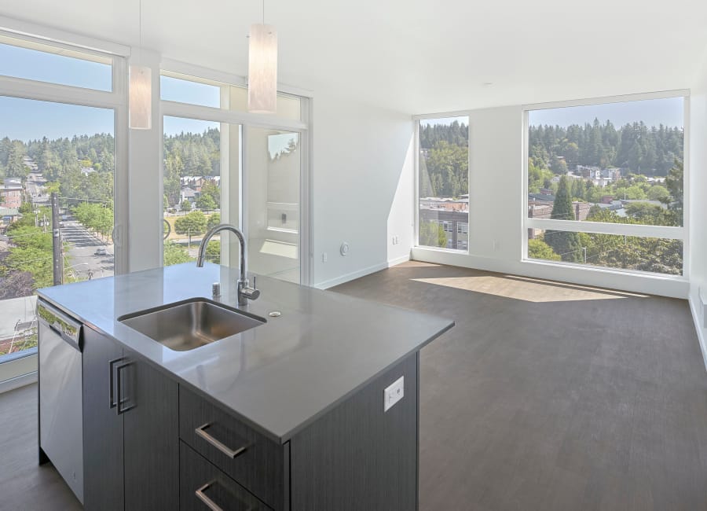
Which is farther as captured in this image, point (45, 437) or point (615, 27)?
point (615, 27)

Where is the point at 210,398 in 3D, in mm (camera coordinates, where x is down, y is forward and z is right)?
(375, 1182, -373)

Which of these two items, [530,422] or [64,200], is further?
[64,200]

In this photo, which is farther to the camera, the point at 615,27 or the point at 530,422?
the point at 615,27

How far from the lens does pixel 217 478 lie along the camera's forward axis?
1.25 m

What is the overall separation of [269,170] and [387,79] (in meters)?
1.65

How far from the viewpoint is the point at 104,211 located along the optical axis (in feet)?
12.0

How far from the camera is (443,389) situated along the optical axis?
10.1ft

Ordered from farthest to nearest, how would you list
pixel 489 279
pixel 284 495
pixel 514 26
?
pixel 489 279, pixel 514 26, pixel 284 495

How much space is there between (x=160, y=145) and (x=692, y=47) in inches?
179

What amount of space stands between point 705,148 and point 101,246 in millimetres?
5207

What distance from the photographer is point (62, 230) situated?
3.42 m

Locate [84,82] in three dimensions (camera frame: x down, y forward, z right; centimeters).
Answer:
(-131, 344, -205)

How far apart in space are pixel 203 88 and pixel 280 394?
3.92 metres

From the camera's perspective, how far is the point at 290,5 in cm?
288

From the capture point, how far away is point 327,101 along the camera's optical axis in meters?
5.71

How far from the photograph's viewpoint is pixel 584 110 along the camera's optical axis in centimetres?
624

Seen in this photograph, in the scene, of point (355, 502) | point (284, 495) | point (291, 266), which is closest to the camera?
point (284, 495)

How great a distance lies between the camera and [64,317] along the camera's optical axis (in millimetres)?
1896

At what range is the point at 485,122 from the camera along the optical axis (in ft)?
22.8

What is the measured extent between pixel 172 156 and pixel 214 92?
0.82 meters

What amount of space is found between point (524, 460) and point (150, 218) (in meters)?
3.37

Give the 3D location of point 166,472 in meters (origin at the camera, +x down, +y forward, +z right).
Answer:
(0.69, 1.43, -0.59)
